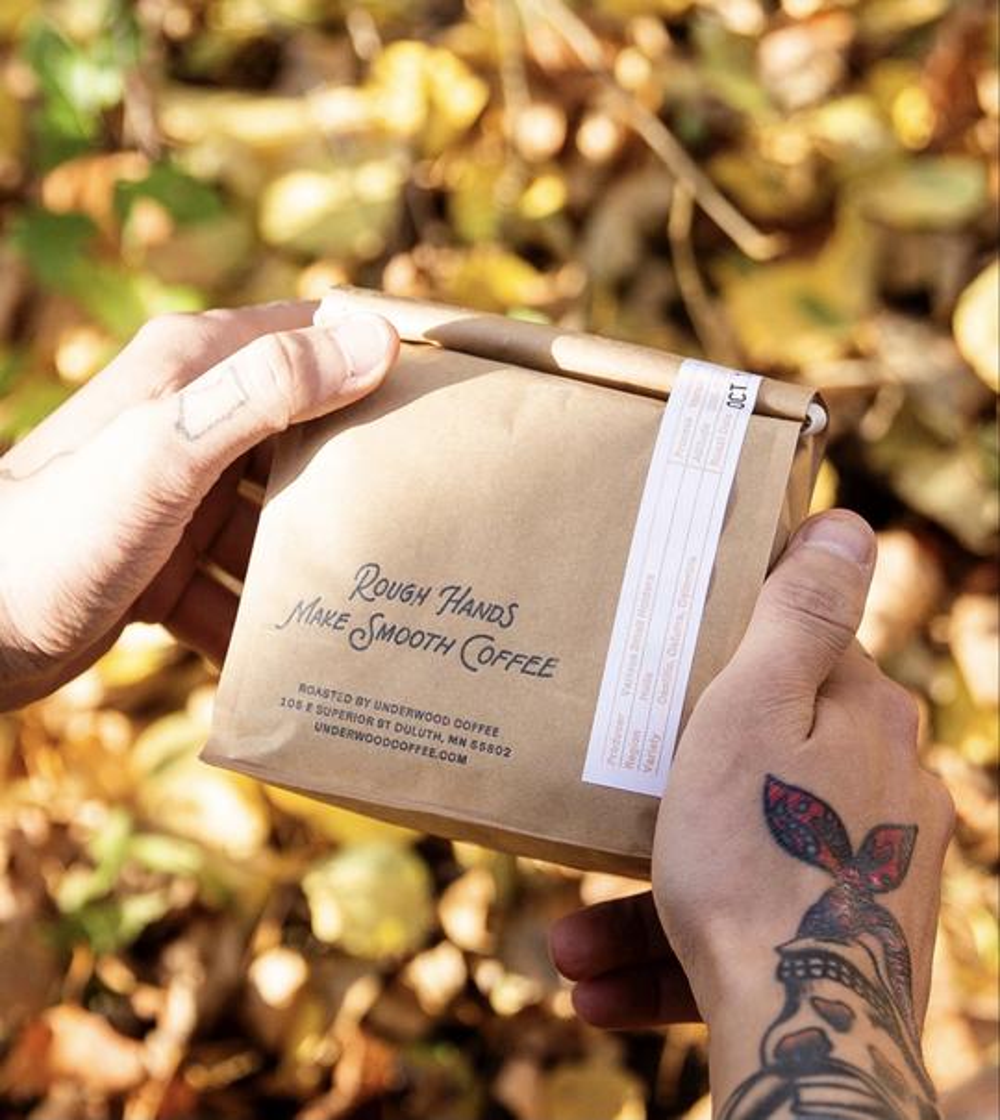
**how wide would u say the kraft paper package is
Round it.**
around 13 cm

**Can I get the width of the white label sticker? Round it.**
around 2 cm

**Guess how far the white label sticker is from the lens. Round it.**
around 57 cm

